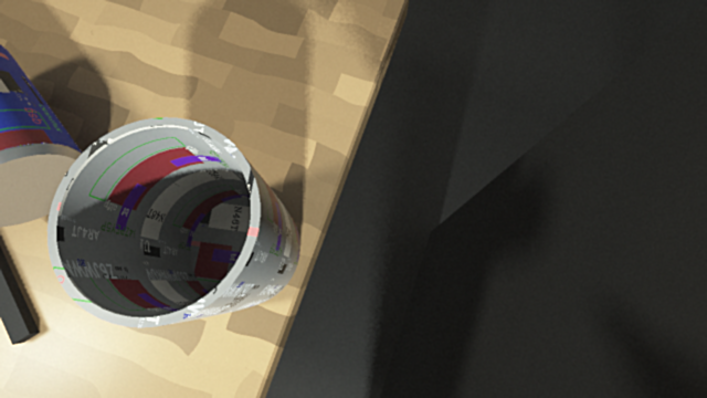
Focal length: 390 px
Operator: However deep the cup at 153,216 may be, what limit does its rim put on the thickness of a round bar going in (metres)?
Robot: 0.075 metres
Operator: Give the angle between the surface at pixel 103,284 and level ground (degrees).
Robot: 90 degrees
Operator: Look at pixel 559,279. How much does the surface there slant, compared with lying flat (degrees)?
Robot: 90 degrees
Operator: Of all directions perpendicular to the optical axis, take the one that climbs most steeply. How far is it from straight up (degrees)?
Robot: 77 degrees
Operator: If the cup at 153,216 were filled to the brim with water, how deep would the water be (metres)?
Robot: 0.117 metres
